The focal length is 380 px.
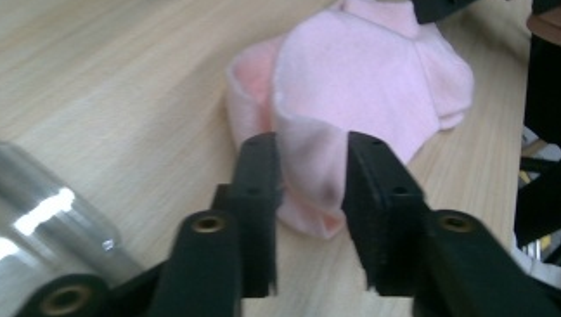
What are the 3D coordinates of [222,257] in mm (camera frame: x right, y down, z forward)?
(-10, 16, 62)

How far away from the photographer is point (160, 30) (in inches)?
5.80

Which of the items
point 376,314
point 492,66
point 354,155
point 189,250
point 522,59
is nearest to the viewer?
point 189,250

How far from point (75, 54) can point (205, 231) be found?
9.5 cm

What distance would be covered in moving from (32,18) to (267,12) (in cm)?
10.0

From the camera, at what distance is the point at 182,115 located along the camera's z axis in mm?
137

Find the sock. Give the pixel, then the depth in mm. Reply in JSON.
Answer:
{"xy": [359, 80], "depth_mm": 151}

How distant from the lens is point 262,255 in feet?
0.249

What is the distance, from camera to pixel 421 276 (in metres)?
0.074

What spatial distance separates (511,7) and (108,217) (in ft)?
1.286

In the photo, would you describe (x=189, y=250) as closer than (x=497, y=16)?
Yes

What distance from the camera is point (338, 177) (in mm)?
110

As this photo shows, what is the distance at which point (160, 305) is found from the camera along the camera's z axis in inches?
2.09

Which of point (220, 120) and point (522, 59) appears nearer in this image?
point (220, 120)

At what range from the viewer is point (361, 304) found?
0.139 meters

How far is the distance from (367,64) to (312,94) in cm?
4.1

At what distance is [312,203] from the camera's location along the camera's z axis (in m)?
0.114

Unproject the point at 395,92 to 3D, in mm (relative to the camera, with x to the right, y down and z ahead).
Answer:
(50, -29, 163)
